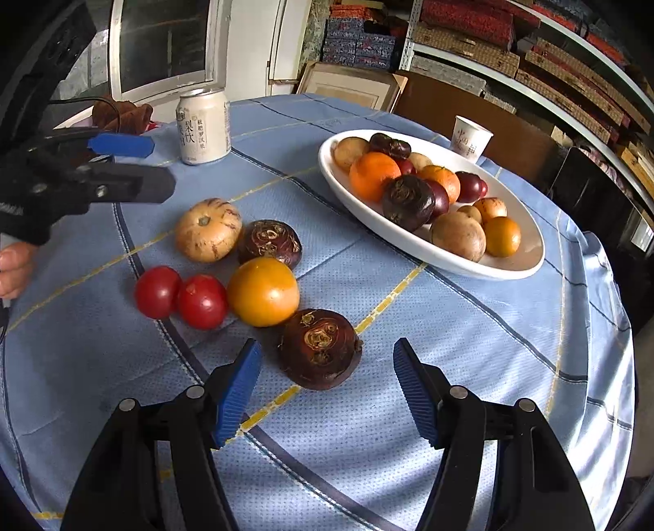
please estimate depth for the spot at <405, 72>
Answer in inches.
37
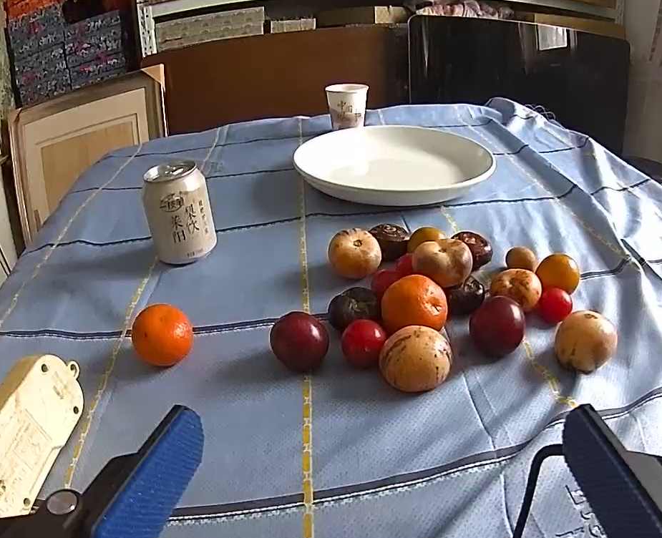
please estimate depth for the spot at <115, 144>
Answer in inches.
54
